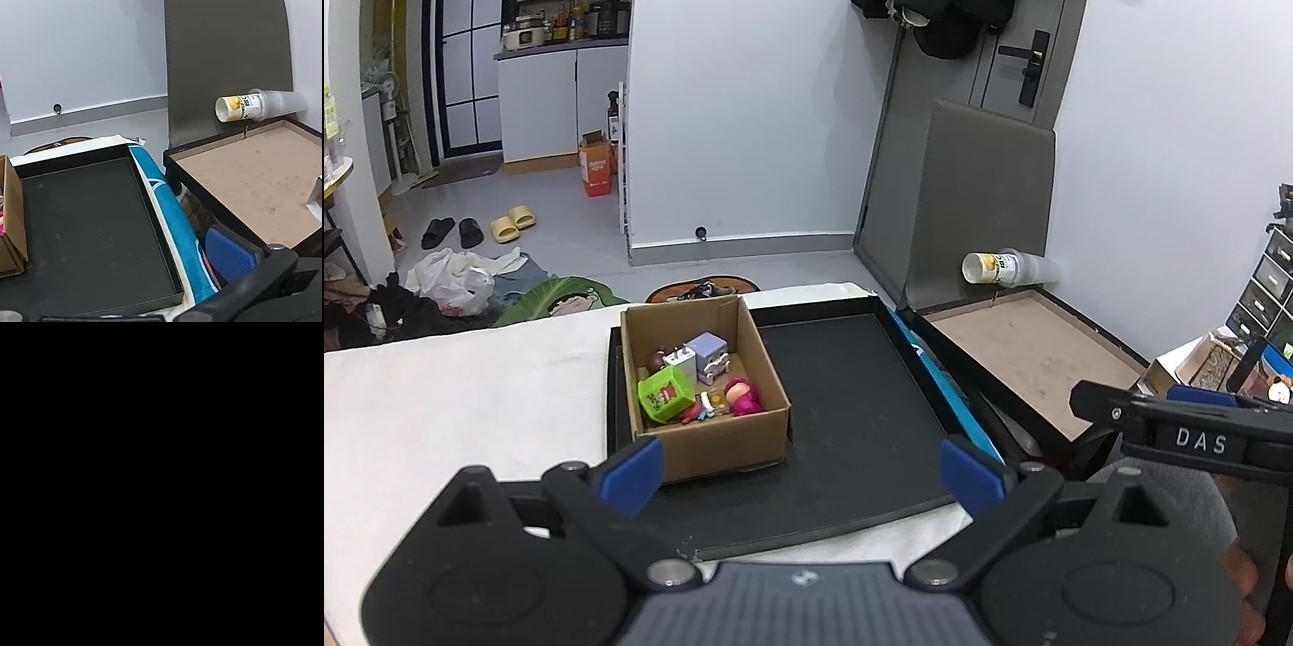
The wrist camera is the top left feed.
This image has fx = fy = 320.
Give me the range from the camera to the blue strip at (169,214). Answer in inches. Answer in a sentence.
Along the camera's viewing axis, the blue strip at (169,214) is 22 in out.
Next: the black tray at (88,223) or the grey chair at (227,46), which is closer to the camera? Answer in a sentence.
Of the black tray at (88,223) and the grey chair at (227,46), nearest the camera position is the black tray.
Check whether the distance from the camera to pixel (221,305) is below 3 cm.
no
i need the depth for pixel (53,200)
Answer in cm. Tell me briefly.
Measured from the camera, pixel (53,200) is 59 cm away.
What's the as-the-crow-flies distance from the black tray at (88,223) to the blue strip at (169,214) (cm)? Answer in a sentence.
The 3D distance between the black tray at (88,223) and the blue strip at (169,214) comes to 14 cm.
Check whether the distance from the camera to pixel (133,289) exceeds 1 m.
no
